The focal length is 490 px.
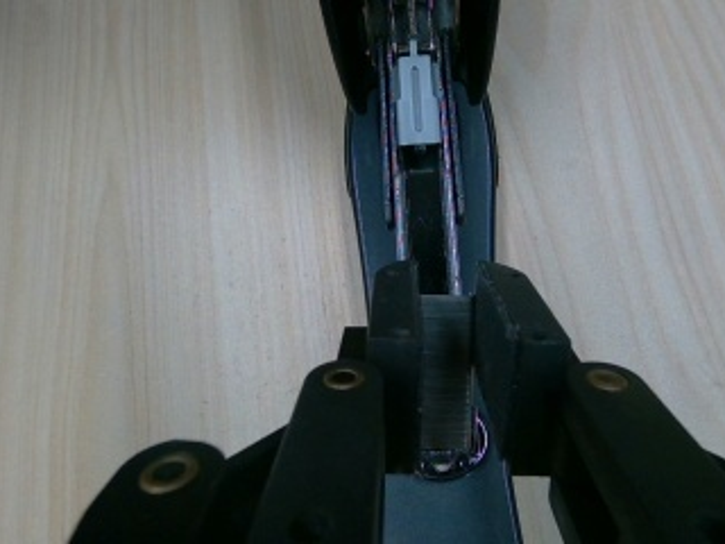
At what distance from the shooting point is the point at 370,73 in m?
0.154

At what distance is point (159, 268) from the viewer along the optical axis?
187 millimetres

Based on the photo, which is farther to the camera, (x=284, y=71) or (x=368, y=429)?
(x=284, y=71)

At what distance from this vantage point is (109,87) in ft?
0.688

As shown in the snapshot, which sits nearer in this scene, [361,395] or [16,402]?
[361,395]

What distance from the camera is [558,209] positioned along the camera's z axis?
0.170 metres

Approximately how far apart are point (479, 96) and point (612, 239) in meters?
0.068

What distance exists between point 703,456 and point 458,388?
2.08 inches

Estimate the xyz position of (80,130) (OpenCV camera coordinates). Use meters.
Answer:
(-0.113, -0.057, 0.207)

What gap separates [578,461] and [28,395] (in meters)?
0.190

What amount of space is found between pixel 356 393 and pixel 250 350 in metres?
0.113

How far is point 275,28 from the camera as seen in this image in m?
0.205

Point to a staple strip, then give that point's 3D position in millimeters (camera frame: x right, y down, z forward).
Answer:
(445,375), at (17, 22, 102)

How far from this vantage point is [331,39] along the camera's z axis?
138mm

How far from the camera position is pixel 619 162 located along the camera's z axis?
17.0 centimetres

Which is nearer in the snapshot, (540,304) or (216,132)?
(540,304)

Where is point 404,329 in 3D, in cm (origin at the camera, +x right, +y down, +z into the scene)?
(0.7, 0.9, 7.8)

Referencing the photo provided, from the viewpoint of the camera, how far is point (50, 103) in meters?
0.212
